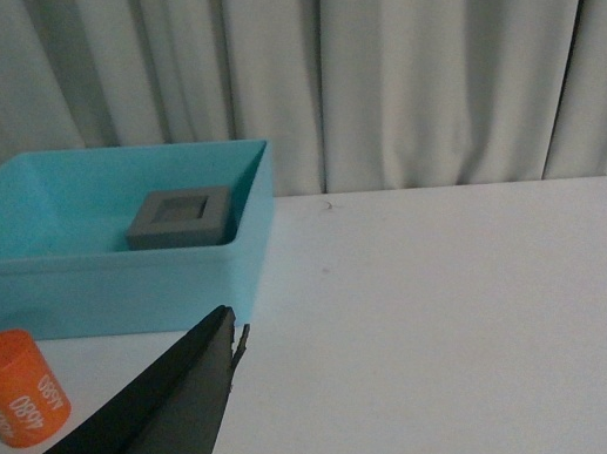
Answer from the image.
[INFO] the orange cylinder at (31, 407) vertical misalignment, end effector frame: down 23 centimeters
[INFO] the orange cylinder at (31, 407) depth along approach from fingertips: 14 centimeters
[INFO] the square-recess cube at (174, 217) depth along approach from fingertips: 33 centimeters
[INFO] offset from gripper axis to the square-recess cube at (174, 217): left 21 centimeters, down 18 centimeters
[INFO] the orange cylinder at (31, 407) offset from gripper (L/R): left 26 centimeters
